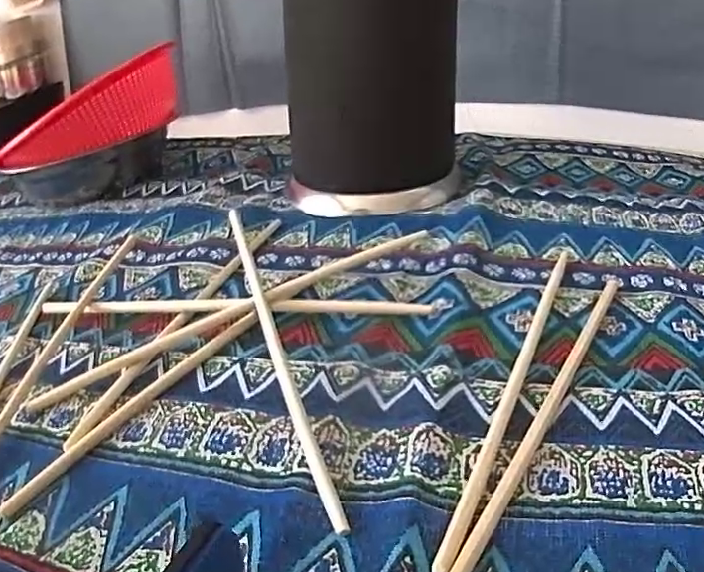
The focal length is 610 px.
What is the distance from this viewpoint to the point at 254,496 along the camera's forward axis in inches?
6.92

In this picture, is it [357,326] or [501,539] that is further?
[357,326]

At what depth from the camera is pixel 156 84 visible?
43.9cm

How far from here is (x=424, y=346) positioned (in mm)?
236

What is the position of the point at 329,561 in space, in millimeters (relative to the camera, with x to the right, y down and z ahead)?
(-8, 73, 152)

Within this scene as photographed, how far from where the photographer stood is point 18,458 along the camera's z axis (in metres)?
0.199

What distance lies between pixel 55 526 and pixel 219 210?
255mm

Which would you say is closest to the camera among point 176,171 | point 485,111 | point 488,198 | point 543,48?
point 488,198

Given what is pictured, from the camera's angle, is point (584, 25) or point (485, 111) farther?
point (485, 111)

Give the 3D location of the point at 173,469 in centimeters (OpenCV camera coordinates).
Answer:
(-6.1, 5.8, 19.0)

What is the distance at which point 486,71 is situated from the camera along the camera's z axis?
0.571 meters

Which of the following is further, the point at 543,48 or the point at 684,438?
the point at 543,48

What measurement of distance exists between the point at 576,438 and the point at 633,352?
0.058 meters

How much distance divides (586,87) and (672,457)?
0.474 m

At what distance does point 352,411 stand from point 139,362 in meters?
0.094

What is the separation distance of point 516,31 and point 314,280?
0.395 m

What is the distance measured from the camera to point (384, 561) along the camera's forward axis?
15.0 cm

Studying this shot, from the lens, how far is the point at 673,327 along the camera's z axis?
0.229 meters

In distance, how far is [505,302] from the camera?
0.260m

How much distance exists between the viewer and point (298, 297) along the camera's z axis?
280 mm

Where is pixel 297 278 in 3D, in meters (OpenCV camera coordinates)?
(-0.027, -0.004, 0.298)

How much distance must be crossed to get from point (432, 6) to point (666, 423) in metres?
0.256

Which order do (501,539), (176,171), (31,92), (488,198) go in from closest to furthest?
(501,539), (488,198), (176,171), (31,92)
